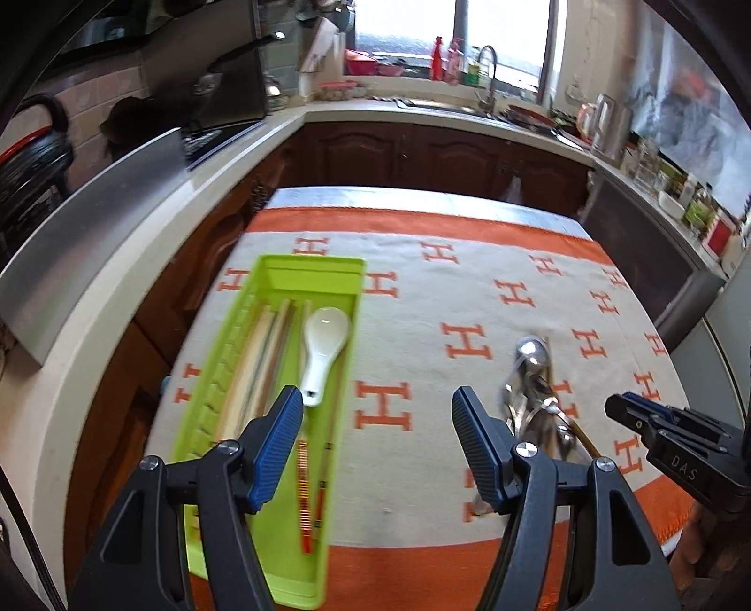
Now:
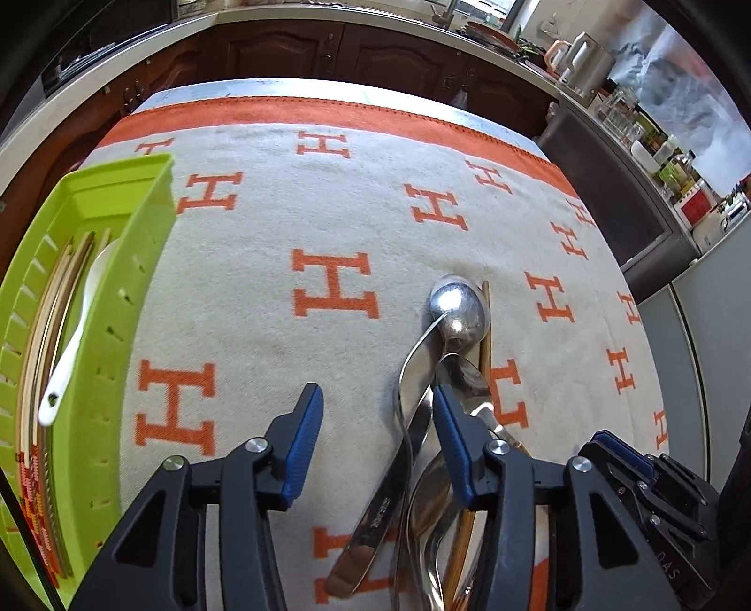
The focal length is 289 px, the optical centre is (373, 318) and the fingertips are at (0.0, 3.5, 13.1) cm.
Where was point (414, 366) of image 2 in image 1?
[512, 382]
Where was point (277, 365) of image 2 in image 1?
[443, 382]
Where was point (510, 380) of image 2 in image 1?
[565, 391]
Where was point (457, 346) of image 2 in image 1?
[534, 371]
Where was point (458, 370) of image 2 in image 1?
[537, 382]
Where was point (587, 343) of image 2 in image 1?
[618, 370]
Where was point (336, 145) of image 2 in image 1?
[447, 253]
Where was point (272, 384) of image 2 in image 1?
[442, 392]
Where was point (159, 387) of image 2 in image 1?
[372, 395]
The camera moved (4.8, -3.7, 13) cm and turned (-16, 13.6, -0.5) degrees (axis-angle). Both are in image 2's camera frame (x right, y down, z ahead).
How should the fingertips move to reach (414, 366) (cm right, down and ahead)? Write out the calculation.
Match in image 1: (512, 382)
Lens distortion: too large to triangulate
Estimated depth ~ 15.2 cm
Right of the camera = (x - centre x) * depth / focal length = (414 - 373) * 15.2 / 289 = 2.2 cm
Down from the camera = (y - centre y) * depth / focal length = (366 - 318) * 15.2 / 289 = 2.5 cm
From the fingertips = (right, down, depth) - fingertips = (2.2, 2.5, 15.2) - (0.0, 3.5, 13.1) = (2.2, -1.0, 2.1) cm
Would the fingertips close on that exact spot? no
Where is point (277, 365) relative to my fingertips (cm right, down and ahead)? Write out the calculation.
Match in image 1: (443, 382)
Lens distortion: too large to triangulate
Estimated depth ~ 13.4 cm
Right of the camera ~ -4.7 cm
Down from the camera ~ 2.3 cm
From the fingertips = (right, down, depth) - fingertips = (-4.7, 2.3, 13.4) - (0.0, 3.5, 13.1) = (-4.7, -1.2, 0.3) cm
Would the fingertips close on that exact spot? maybe
